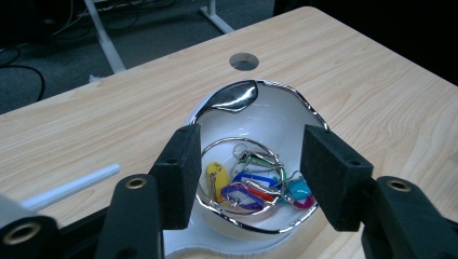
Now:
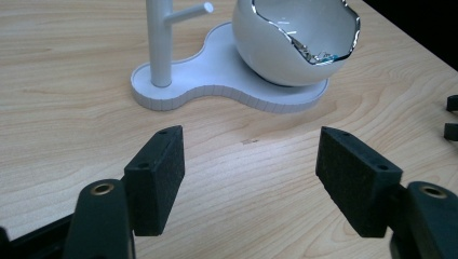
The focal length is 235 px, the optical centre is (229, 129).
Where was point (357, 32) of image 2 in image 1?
hidden
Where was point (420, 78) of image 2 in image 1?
[426, 121]
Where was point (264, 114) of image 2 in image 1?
out of view
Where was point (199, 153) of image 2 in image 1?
out of view
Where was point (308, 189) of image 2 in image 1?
out of view
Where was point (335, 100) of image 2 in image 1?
hidden
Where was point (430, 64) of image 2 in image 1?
[435, 92]
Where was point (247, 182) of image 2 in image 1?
out of view
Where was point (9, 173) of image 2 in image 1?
out of view
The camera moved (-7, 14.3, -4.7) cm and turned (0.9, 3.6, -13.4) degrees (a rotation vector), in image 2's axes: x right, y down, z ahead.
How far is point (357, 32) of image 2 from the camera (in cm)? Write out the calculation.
Match in image 1: hidden, so can't triangulate
Depth ≈ 24.8 cm
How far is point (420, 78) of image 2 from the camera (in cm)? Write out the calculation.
Match in image 1: (426, 121)
Lens distortion: small
Corrected for the turn = (426, 121) rotated by (-0.9, -3.6, 13.4) degrees = (399, 167)
Parallax in y = 167 − 78 = 89 px
Pixels from centre = 167 − 129 = 38 px
Depth = (focal length × move down − pixels from centre × move ahead) / parallax = (235 × 14.3 − 38 × (-4.7)) / 89 = (3360.5 − (-178.6)) / 89 = 3539.1 / 89 = 39.8 cm
